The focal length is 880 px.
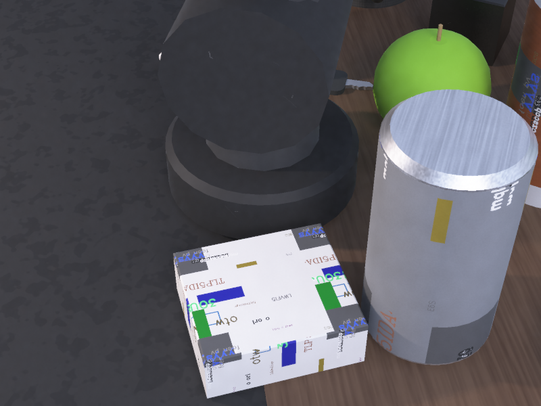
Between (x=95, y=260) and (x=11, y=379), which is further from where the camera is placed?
(x=95, y=260)

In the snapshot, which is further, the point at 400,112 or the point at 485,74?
the point at 485,74

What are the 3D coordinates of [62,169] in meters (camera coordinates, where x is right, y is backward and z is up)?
(-0.127, -0.538, 0.020)

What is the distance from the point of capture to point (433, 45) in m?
0.52

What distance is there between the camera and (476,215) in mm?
358

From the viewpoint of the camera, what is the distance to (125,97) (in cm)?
59.2

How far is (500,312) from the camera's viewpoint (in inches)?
17.91

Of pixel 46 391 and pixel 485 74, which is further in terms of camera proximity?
pixel 485 74

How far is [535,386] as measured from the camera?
0.42 meters

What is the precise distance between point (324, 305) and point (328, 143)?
0.11 meters

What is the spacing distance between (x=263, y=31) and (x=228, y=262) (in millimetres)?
116

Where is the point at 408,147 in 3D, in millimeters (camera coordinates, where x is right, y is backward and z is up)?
(57, -361, 23)

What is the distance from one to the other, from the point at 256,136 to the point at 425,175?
0.396 feet

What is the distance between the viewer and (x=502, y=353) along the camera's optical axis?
436mm

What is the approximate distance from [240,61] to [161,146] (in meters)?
0.15

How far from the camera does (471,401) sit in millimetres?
416

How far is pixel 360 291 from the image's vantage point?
0.47 metres
